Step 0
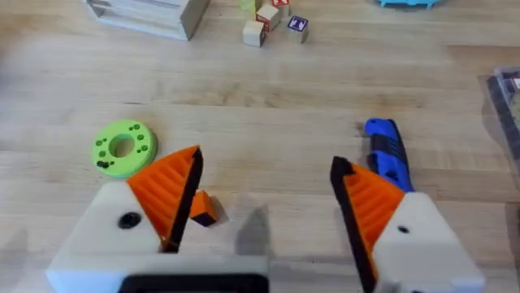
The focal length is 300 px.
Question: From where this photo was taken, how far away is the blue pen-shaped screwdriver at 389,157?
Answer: Approximately 40 cm

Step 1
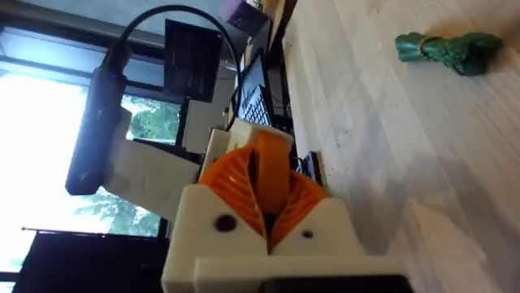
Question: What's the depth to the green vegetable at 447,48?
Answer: Approximately 23 cm

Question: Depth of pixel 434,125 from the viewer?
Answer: Approximately 26 cm

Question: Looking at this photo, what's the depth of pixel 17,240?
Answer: Approximately 257 cm

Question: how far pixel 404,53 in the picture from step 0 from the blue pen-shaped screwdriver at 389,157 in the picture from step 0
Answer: Approximately 22 cm

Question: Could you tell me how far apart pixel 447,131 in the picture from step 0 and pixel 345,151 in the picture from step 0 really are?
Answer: Approximately 16 cm

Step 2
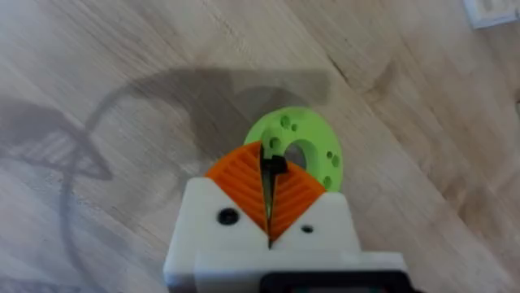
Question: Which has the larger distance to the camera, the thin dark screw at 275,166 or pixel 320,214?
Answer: The thin dark screw at 275,166

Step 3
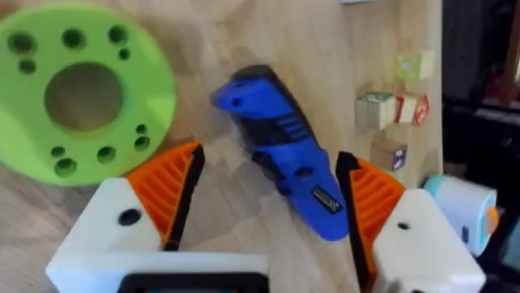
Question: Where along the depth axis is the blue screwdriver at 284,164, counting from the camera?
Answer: Approximately 22 cm

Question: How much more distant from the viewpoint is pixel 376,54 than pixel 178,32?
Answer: Approximately 13 cm

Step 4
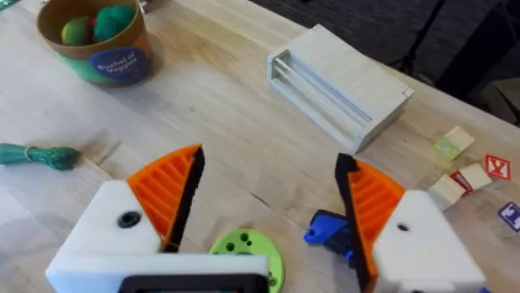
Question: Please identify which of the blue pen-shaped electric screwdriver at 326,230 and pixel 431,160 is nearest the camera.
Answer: The blue pen-shaped electric screwdriver at 326,230

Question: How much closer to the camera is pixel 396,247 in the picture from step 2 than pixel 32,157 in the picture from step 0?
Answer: 13 cm

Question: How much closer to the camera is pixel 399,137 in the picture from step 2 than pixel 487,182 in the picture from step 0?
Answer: 12 cm

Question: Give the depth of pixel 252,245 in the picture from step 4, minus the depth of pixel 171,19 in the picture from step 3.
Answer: 16 cm

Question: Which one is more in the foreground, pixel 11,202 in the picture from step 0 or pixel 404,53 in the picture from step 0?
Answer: Pixel 11,202 in the picture from step 0

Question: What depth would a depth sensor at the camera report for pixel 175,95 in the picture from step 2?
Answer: Approximately 24 cm

